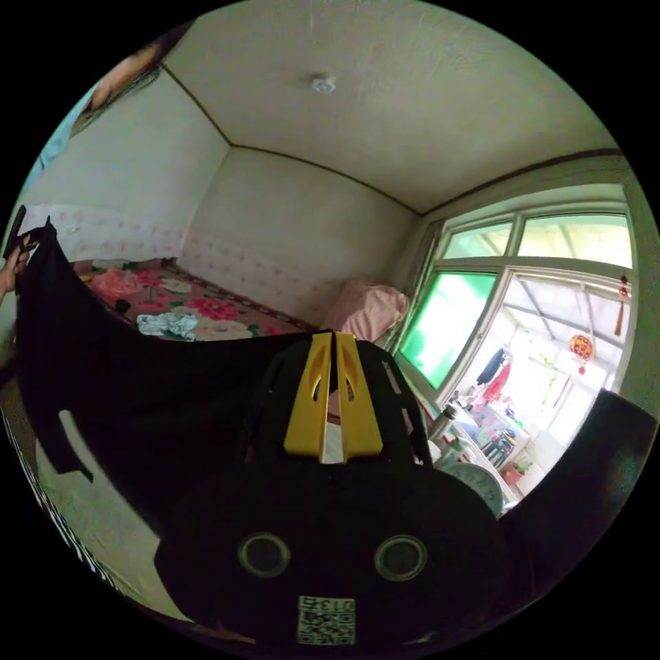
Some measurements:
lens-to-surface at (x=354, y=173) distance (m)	2.11
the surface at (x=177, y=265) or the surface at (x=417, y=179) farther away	surface at (x=177, y=265)
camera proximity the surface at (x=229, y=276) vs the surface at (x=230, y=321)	surface at (x=230, y=321)
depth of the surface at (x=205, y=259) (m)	2.53
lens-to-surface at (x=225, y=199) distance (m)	2.30
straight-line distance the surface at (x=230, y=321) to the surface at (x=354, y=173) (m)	2.50
